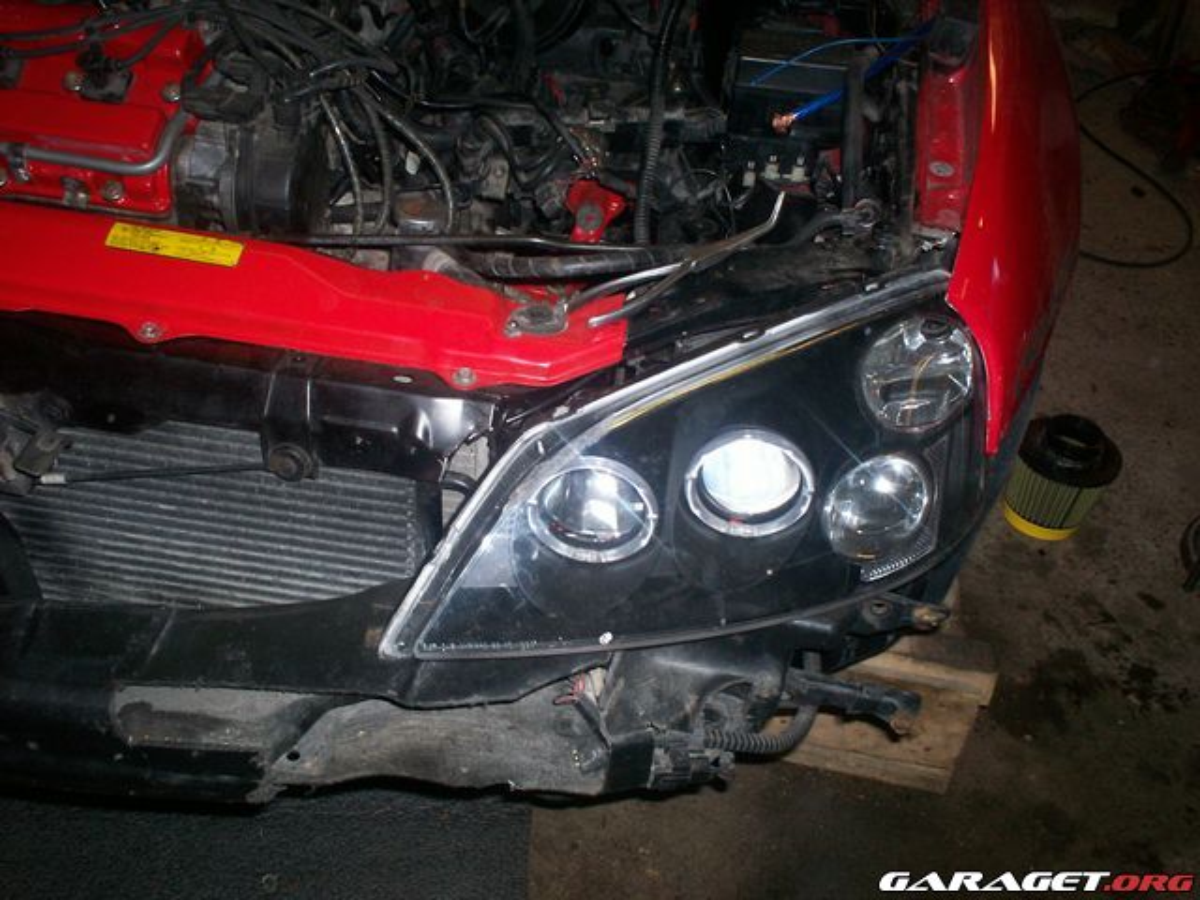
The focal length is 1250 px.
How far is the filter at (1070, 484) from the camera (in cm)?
181.5
